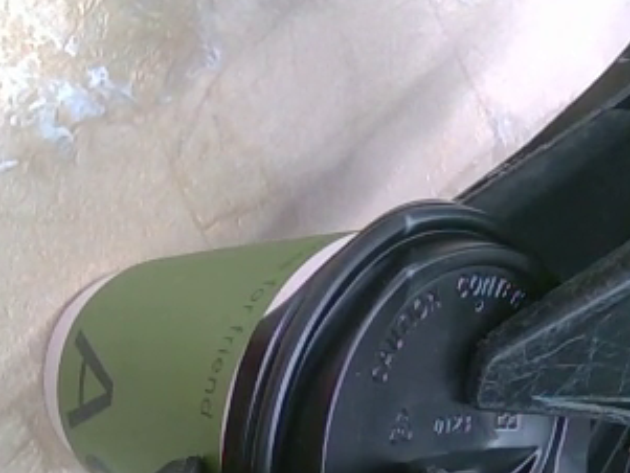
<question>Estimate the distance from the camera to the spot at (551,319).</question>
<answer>147 mm</answer>
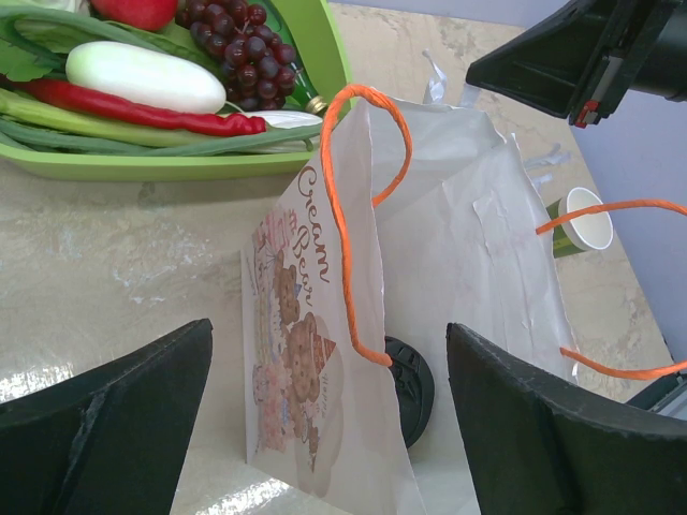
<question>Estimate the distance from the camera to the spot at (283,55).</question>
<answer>424 mm</answer>
